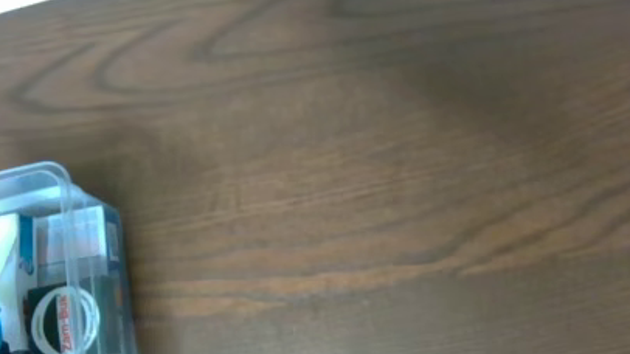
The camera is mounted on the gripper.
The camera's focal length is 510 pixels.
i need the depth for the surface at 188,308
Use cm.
Roughly 41.7cm.
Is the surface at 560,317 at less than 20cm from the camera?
No.
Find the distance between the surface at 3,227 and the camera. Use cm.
Roughly 39.0cm.
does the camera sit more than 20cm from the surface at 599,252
Yes.
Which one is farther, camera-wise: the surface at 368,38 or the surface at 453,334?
The surface at 368,38.
